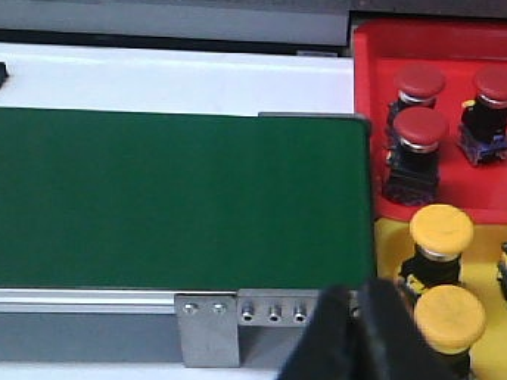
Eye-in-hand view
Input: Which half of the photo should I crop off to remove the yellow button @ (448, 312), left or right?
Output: Right
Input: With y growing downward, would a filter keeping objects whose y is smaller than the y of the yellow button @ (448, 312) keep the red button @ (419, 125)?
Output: Yes
